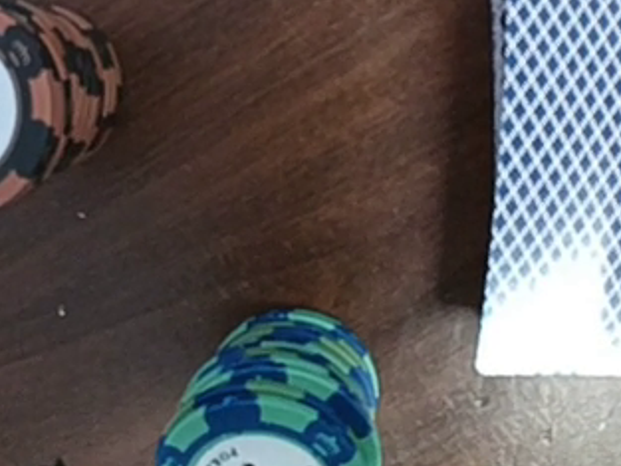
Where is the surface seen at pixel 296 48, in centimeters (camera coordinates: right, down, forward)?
(-0.3, -4.1, 14.4)

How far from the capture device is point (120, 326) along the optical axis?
0.525 ft

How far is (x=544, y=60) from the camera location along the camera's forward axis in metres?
0.121

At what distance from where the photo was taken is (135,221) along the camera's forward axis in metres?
0.154

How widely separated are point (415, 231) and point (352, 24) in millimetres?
48

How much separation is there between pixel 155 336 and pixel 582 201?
103 mm

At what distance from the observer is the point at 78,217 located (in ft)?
0.509

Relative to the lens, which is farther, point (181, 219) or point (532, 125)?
point (181, 219)

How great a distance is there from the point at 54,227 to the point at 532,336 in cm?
11.3

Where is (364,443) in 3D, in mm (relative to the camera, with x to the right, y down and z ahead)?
(10, 38, 116)

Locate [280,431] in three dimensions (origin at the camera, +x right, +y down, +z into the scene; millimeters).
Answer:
(-5, 35, 113)

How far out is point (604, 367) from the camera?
0.134m

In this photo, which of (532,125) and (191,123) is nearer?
(532,125)

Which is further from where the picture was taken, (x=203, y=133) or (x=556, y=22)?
(x=203, y=133)

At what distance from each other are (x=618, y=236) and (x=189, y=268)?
0.096 metres

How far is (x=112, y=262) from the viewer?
0.157m

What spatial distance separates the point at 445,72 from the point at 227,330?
78mm

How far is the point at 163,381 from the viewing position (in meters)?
0.162

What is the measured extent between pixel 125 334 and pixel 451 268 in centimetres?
8.0

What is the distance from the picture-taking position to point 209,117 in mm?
148

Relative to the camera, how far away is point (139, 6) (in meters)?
0.144
